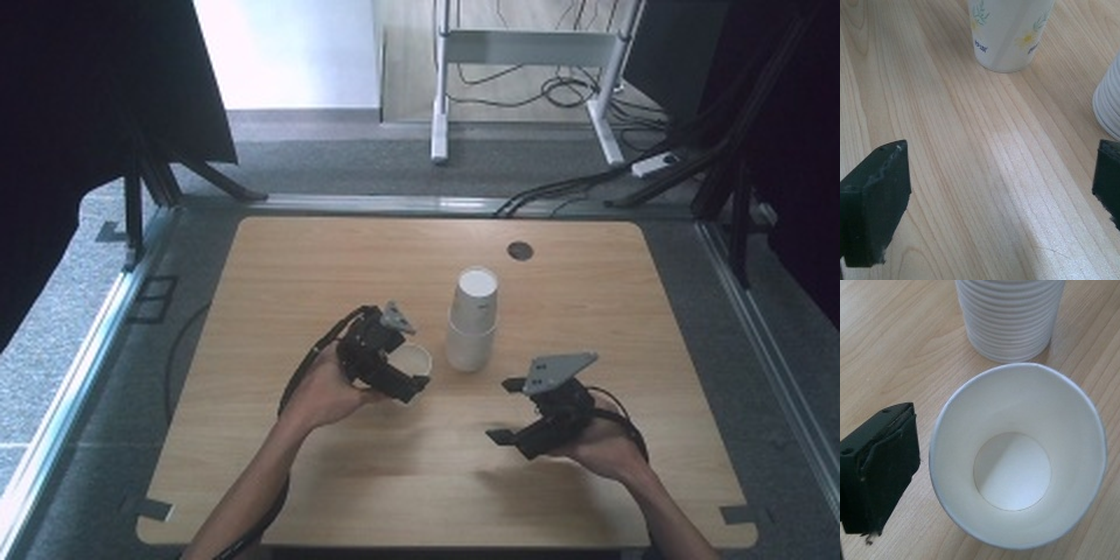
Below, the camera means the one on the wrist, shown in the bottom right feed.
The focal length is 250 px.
The distance from the camera to the single white paper cup at column 1018, row 460 is 17.7 centimetres.
Measured from the camera, the surface at column 985, row 397 is 12.6 centimetres away.
The surface at column 1009, row 471 has a depth from the camera of 17.5 centimetres.
The camera's distance to the surface at column 896, row 334 comes out to 22.2 centimetres.
Along the optical axis, the surface at column 977, row 545 is offset behind the surface at column 1086, row 442 by 5.3 centimetres.
In camera coordinates, the surface at column 1027, row 466 has a depth of 17.5 centimetres.
